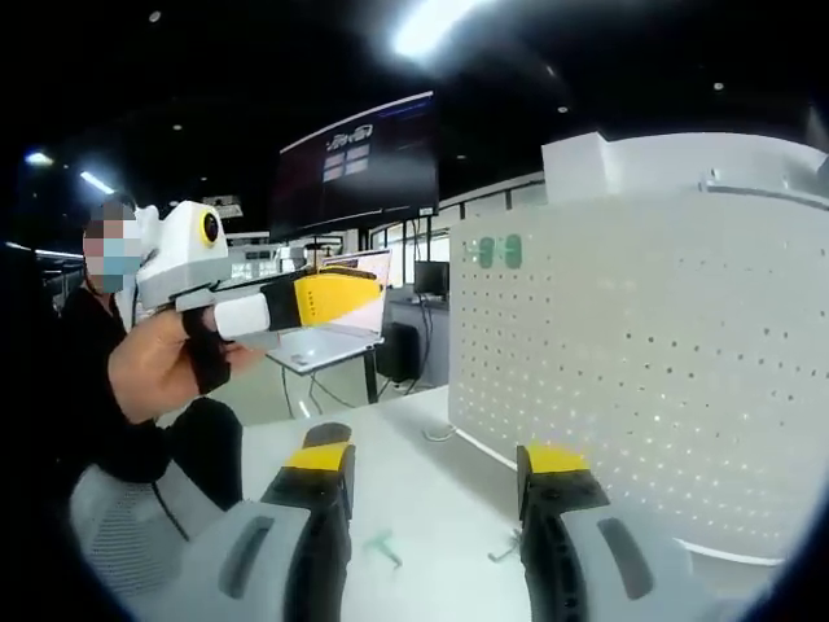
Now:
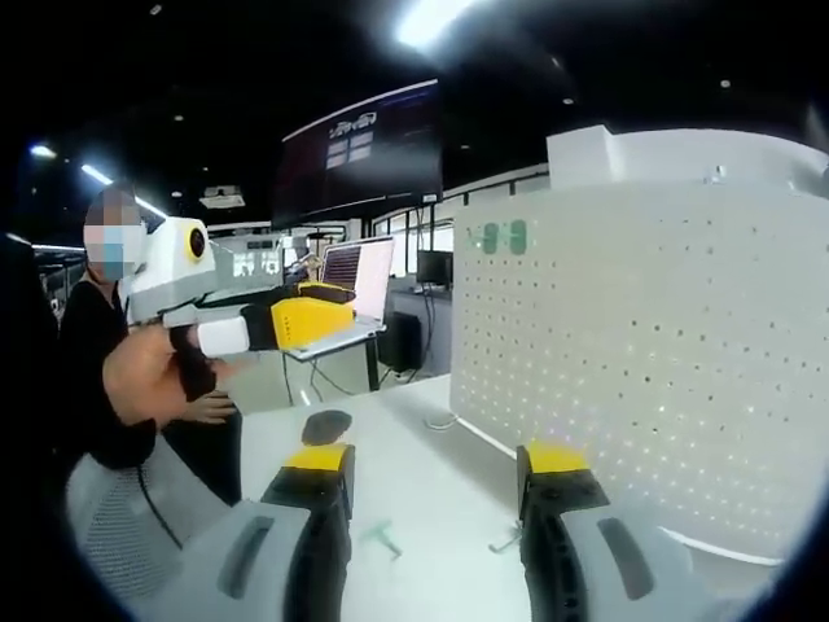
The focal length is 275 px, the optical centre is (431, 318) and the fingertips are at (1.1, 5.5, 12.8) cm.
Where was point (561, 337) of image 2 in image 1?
[557, 349]
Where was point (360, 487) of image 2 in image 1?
[360, 488]
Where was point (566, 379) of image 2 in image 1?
[563, 390]
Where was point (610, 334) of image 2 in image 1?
[605, 347]
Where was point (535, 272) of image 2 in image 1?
[530, 286]
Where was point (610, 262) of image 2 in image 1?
[605, 275]
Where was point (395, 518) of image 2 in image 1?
[395, 528]
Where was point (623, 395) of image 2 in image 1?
[619, 405]
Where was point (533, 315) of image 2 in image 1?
[528, 329]
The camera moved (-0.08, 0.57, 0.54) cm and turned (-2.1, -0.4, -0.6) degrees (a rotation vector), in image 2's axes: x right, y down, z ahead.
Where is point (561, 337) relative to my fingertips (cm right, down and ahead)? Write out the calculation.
In image 1: (557, 349)
Lens distortion: small
With the camera's turn undone = (557, 349) rotated by (2.1, 0.4, 0.6) degrees = (559, 340)
Disparity in y = 340 − 337 = 3 px, too small to triangulate
Depth by eye ≈ 29.1 cm
Right of the camera ≈ 15.0 cm
Down from the camera ≈ 2.2 cm
Offset = (right, down, depth) − fingertips = (15.0, 2.2, 29.1) − (1.1, 5.5, 12.8) = (13.9, -3.3, 16.3) cm
Between the fingers? no
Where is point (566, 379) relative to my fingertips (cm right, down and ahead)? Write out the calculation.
In image 1: (563, 390)
Lens distortion: too large to triangulate
Depth by eye ≈ 28.8 cm
Right of the camera ≈ 15.9 cm
Down from the camera ≈ 7.1 cm
Offset = (right, down, depth) − fingertips = (15.9, 7.1, 28.8) − (1.1, 5.5, 12.8) = (14.8, 1.6, 16.0) cm
Between the fingers? no
